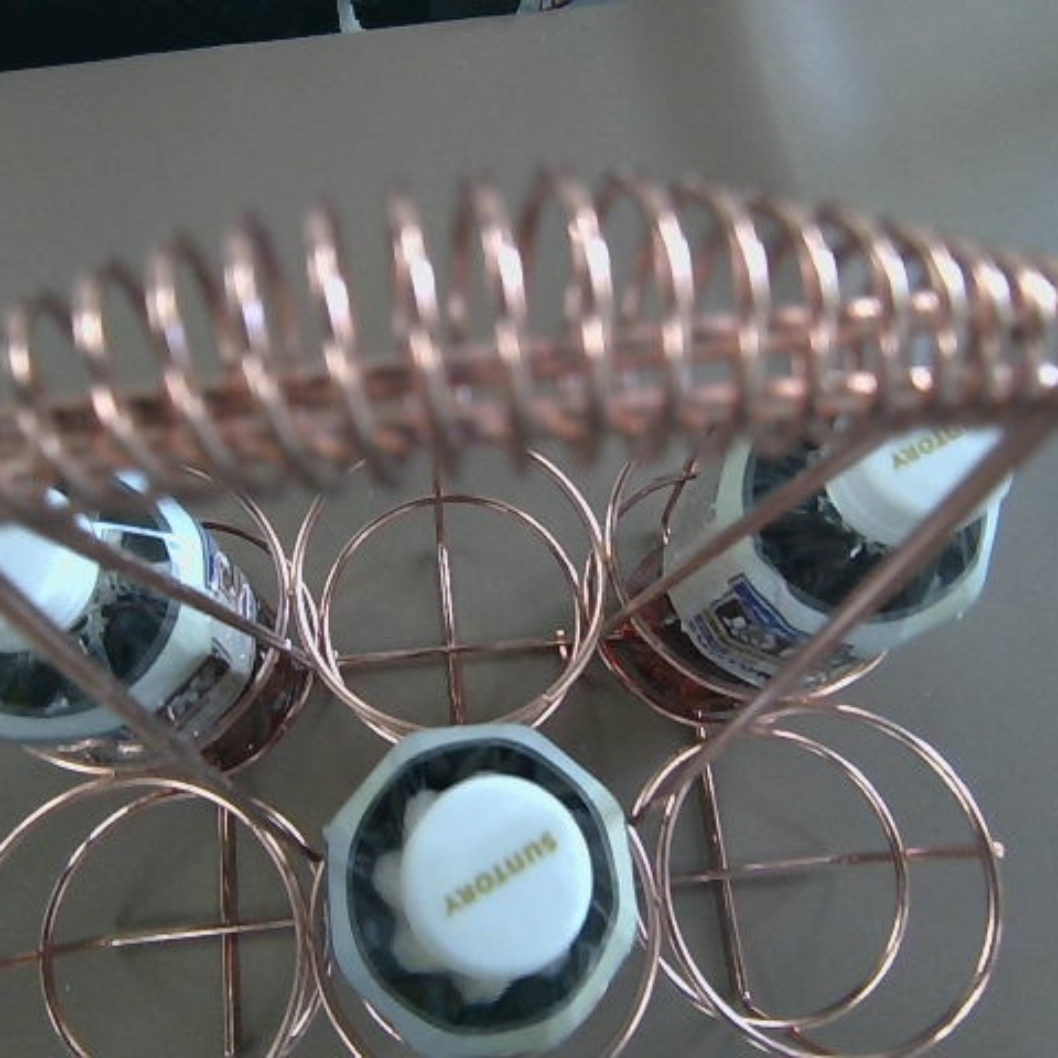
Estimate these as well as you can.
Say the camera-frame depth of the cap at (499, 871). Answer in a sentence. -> The cap at (499, 871) appears at a camera distance of 0.160 m.
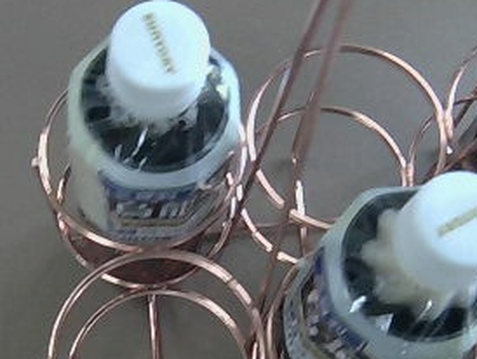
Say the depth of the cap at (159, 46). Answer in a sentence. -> The cap at (159, 46) appears at a camera distance of 0.237 m.
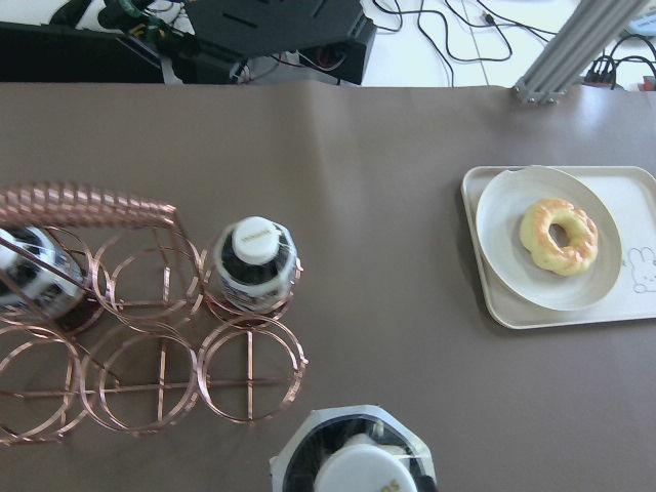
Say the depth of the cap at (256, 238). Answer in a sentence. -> The cap at (256, 238) appears at a camera distance of 0.392 m.
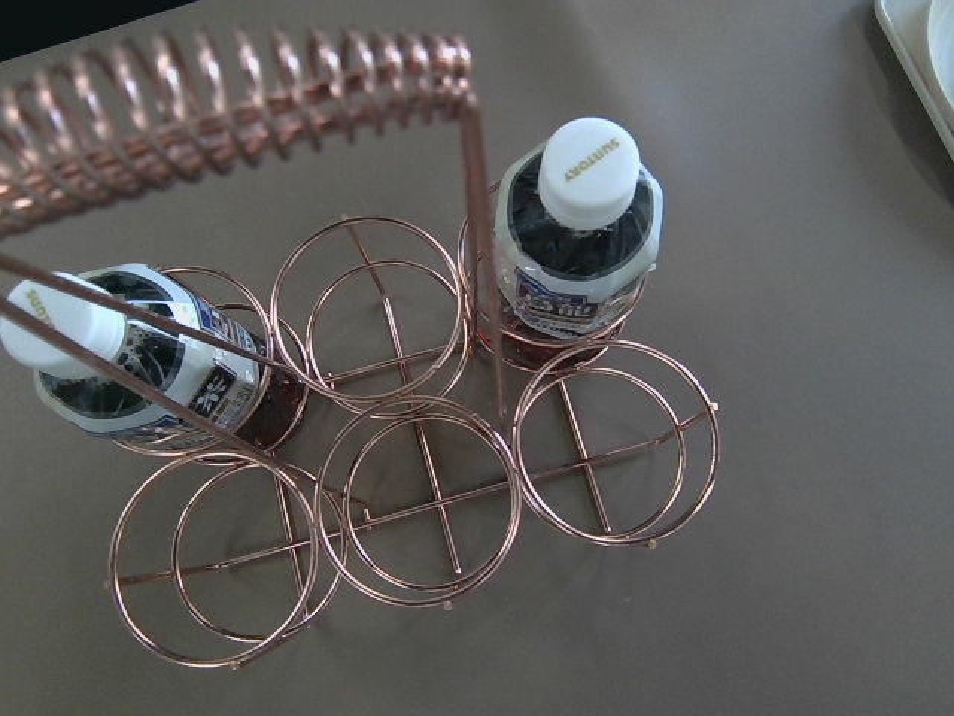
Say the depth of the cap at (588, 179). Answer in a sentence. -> The cap at (588, 179) appears at a camera distance of 0.212 m.
